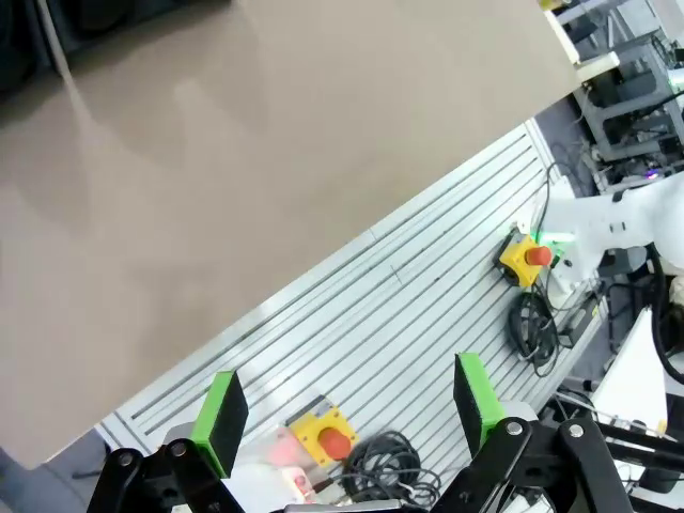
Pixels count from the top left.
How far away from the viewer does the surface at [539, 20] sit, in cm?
64.0cm

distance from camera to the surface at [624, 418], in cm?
79.1cm

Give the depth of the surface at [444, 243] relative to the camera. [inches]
27.2in

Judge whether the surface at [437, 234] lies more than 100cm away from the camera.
no

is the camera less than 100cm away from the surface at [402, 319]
yes

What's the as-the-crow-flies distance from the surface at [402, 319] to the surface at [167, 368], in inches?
15.8in

